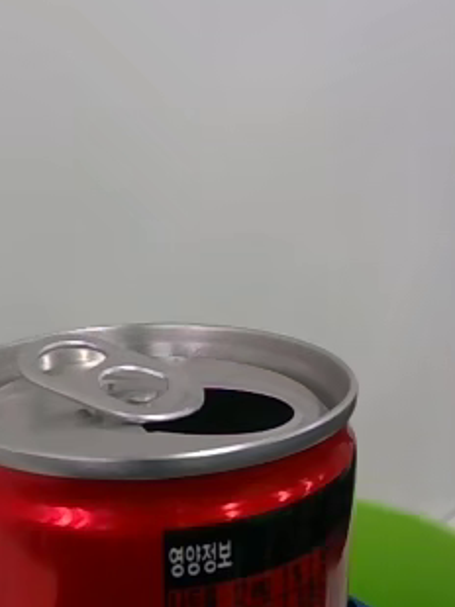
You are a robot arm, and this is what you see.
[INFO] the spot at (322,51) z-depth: 49.3 centimetres
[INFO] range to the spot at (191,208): 45.2 centimetres
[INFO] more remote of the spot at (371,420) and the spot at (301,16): the spot at (371,420)
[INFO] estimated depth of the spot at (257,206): 49.1 centimetres
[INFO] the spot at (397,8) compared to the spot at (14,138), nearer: the spot at (14,138)
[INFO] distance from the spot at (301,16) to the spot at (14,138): 20.2 centimetres
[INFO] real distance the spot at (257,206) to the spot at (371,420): 26.3 centimetres
